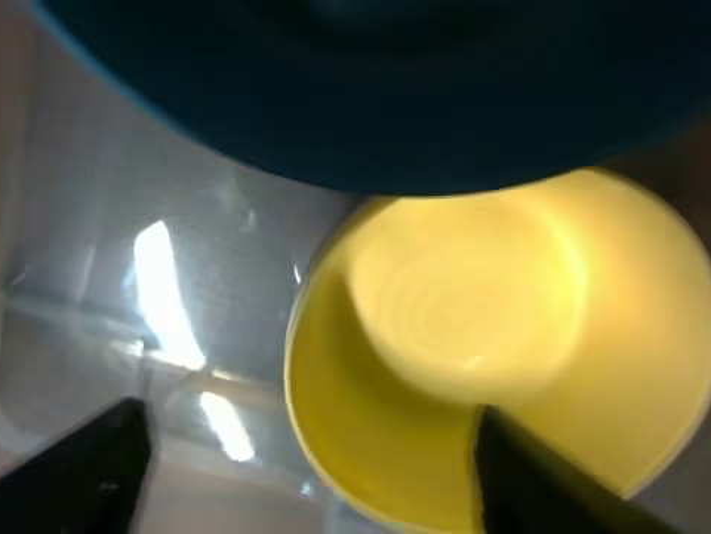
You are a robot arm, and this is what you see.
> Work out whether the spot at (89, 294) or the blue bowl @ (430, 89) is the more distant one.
the spot at (89, 294)
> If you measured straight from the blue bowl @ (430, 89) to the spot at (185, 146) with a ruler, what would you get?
about 0.094m
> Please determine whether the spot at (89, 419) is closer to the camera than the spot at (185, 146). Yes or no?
no
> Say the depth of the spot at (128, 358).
about 0.204m
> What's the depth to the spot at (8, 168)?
about 0.176m
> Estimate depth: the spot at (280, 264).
about 0.195m
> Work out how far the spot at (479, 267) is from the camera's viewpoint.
about 0.182m
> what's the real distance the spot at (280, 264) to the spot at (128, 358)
about 0.082m
